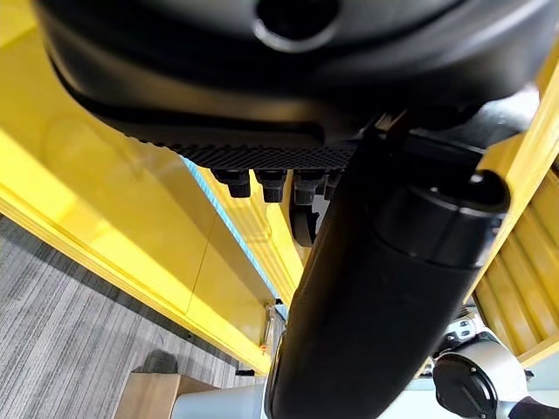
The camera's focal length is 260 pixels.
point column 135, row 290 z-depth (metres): 0.701
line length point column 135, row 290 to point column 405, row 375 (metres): 0.788
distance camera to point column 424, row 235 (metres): 0.048
